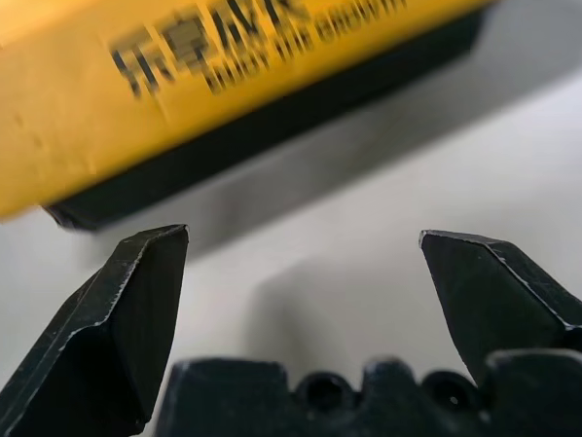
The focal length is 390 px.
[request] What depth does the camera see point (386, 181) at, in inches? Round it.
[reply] It's about 5in away.
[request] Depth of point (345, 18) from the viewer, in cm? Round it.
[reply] 10cm from the camera.
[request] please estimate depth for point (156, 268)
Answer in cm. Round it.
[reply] The depth is 8cm.
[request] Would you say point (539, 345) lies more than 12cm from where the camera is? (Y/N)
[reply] N.
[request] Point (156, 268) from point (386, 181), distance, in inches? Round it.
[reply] Roughly 3in.
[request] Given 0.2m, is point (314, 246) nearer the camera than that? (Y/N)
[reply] Y.
